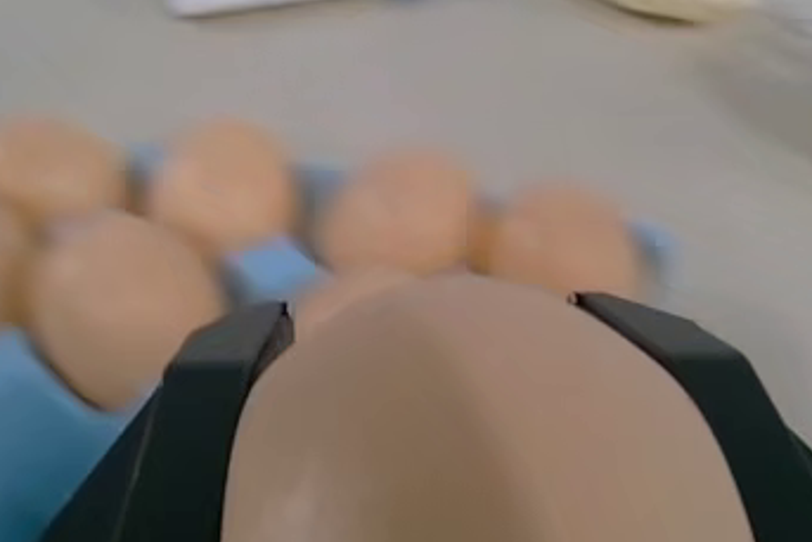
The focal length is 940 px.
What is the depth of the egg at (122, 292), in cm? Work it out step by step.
Real size ≈ 4.0 cm
Edge pixels: (52, 363), (179, 236)
Apparent size = √((179 - 52)² + (363 - 236)²) = 180 px
Depth = focal length · real size / apparent size = 940 · 4.0 / 180 = 20.9 cm
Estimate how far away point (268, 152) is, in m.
0.26
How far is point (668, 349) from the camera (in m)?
0.08
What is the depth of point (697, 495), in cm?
6.4
